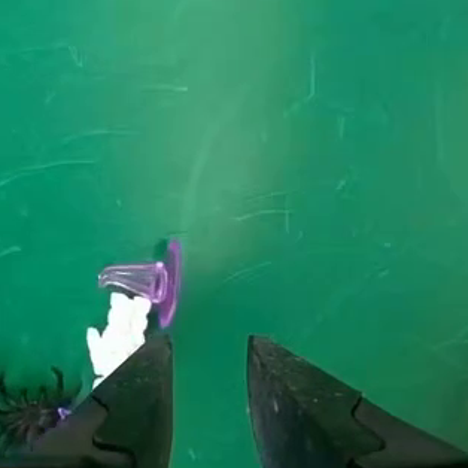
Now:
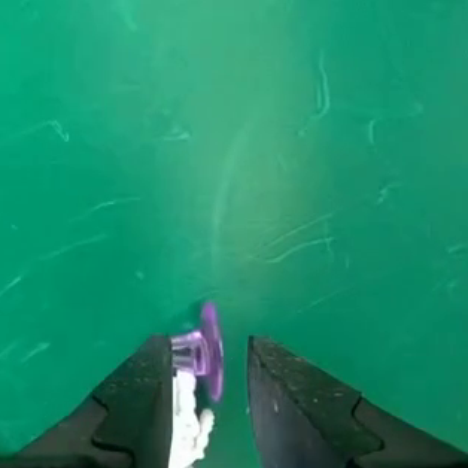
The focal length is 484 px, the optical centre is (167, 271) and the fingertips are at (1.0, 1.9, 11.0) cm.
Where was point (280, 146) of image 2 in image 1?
[265, 121]
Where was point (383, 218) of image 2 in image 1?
[337, 204]
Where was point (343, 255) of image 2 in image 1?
[297, 228]
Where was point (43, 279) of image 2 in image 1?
[29, 186]
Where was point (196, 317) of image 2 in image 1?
[160, 252]
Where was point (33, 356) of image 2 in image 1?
[4, 256]
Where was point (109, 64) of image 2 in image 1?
[131, 8]
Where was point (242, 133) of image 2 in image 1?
[233, 100]
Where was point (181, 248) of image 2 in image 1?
[159, 187]
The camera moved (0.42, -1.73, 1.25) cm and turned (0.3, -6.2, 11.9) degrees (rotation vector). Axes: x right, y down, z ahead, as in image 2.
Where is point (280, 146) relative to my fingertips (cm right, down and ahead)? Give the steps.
In image 1: (265, 121)
Lens distortion: small
Without the rotation = (265, 121) rotated by (-0.3, 6.2, -11.9) degrees = (286, 97)
Shift in y = 97 - 146 = -49 px
Pixels from centre = 97 - 271 = -174 px
Depth = (focal length · move down - pixels from centre · move ahead) / shift = (484 · (-1.73) - (-174) · 1.25) / (-49) = (-837.32 - (-217.5)) / (-49) = -619.82 / (-49) = 12.6 cm
Right of the camera = (x - centre x) · depth / focal length = (280 - 167) · 12.6 / 484 = 2.9 cm
Down from the camera = (y - centre y) · depth / focal length = (146 - 271) · 12.6 / 484 = -3.3 cm
Offset = (right, down, depth) - fingertips = (2.9, -3.3, 12.6) - (1.0, 1.9, 11.0) = (1.9, -5.2, 1.6) cm
Between the fingers? no
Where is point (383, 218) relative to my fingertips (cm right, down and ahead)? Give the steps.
In image 1: (337, 204)
Lens distortion: small
Without the rotation = (337, 204) rotated by (-0.3, 6.2, -11.9) degrees = (379, 163)
Shift in y = 163 - 218 = -55 px
Pixels from centre = 163 - 271 = -108 px
Depth = (focal length · move down - pixels from centre · move ahead) / shift = (484 · (-1.73) - (-108) · 1.25) / (-55) = (-837.32 - (-135)) / (-55) = -702.32 / (-55) = 12.8 cm
Right of the camera = (x - centre x) · depth / focal length = (383 - 167) · 12.8 / 484 = 5.7 cm
Down from the camera = (y - centre y) · depth / focal length = (218 - 271) · 12.8 / 484 = -1.4 cm
Offset = (right, down, depth) - fingertips = (5.7, -1.4, 12.8) - (1.0, 1.9, 11.0) = (4.7, -3.3, 1.8) cm
Between the fingers? no
